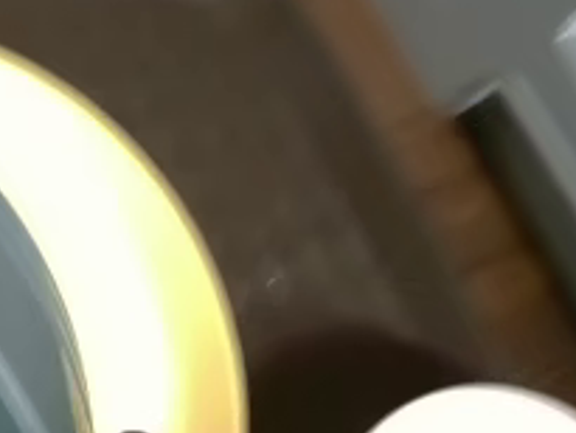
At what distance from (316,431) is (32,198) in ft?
0.344

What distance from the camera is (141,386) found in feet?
0.779

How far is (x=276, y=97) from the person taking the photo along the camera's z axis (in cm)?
31.9

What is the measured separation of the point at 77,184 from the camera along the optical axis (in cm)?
24.6

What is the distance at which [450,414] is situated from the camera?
246 mm

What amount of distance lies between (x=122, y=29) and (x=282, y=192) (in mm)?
75

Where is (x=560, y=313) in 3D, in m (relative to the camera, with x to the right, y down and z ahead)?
(0.091, 0.033, 0.346)

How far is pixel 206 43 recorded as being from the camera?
0.312 meters

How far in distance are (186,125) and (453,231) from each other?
0.340 ft

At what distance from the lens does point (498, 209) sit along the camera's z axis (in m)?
0.352

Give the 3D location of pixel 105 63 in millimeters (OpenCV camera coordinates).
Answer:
(-58, -49, 286)

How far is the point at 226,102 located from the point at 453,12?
95 millimetres

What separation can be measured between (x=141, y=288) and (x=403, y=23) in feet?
0.557

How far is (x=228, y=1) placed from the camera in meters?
0.325

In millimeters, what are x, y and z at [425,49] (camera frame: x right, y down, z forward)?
(49, -63, 357)

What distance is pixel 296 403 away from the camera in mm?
273

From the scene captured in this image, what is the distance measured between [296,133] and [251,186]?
0.102 ft

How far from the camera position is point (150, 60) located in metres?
0.296
